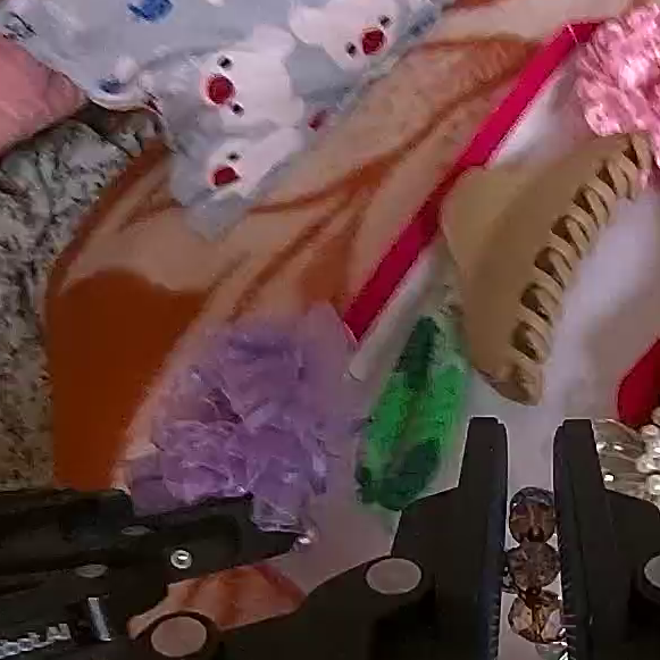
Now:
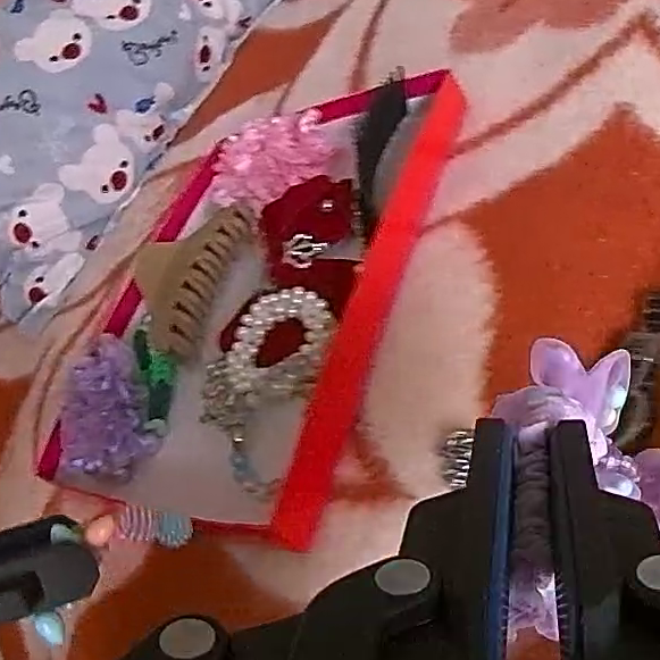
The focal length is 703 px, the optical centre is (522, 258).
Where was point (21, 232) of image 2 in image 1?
[218, 88]
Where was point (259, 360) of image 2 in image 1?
out of view
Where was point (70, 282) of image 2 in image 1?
[277, 169]
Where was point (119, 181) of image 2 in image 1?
[373, 42]
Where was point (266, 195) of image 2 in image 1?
out of view
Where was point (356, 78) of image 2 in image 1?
out of view
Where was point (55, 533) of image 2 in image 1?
moved
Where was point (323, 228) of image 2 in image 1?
out of view
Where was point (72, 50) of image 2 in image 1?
out of view
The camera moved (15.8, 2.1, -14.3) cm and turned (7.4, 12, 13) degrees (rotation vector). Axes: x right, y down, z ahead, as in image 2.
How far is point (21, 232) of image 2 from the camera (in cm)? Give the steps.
In image 1: (218, 88)
Lens distortion: too large to triangulate
Depth by eye ≈ 50.2 cm
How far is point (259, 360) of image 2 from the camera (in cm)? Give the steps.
In image 1: out of view, so can't triangulate
Depth by eye ≈ 33.2 cm
